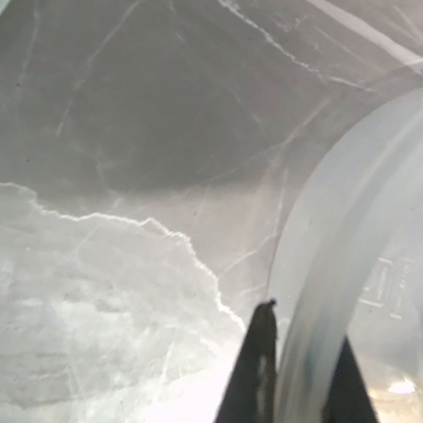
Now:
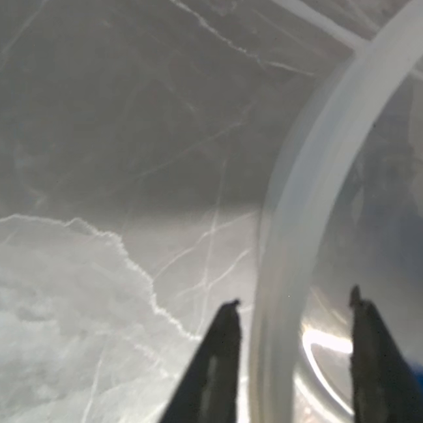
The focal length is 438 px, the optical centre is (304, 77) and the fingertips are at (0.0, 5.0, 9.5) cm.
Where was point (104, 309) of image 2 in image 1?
[173, 304]
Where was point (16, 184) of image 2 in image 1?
[97, 185]
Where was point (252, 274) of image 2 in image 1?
[299, 285]
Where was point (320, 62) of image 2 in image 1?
[377, 77]
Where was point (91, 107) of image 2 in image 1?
[165, 115]
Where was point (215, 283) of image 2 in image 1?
[274, 286]
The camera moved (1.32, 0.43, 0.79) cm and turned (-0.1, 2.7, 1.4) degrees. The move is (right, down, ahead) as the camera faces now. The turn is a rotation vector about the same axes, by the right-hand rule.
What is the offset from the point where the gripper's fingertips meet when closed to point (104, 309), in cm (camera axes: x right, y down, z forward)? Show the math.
In image 1: (173, 304)
Lens distortion: small
Corrected for the turn = (173, 304) rotated by (0.1, -2.7, -1.4) degrees = (156, 310)
Parallax in x = 156 - 104 = 52 px
Pixels from centre = 156 - 304 = -148 px
Depth = (focal length · move right - pixels from centre · move ahead) / parallax = (438 · 1.32 - (-148) · 0.79) / 52 = (578.16 - (-116.92)) / 52 = 695.08 / 52 = 13.4 cm
Right of the camera ≈ -6.1 cm
Down from the camera ≈ 6.7 cm
Offset = (right, down, depth) - fingertips = (-6.1, 6.7, 13.4) - (0.0, 5.0, 9.5) = (-6.1, 1.7, 3.9) cm
Between the fingers? no
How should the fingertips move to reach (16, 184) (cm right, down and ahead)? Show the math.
In image 1: (97, 185)
Lens distortion: small
Corrected for the turn = (97, 185) rotated by (0.1, -2.7, -1.4) degrees = (74, 192)
Parallax in x = 74 - 16 = 58 px
Pixels from centre = 74 - 304 = -230 px
Depth = (focal length · move right - pixels from centre · move ahead) / parallax = (438 · 1.32 - (-230) · 0.79) / 58 = (578.16 - (-181.7)) / 58 = 759.86 / 58 = 13.1 cm
Right of the camera ≈ -8.6 cm
Down from the camera ≈ 3.0 cm
Offset = (right, down, depth) - fingertips = (-8.6, 3.0, 13.1) - (0.0, 5.0, 9.5) = (-8.6, -2.0, 3.6) cm
Between the fingers? no
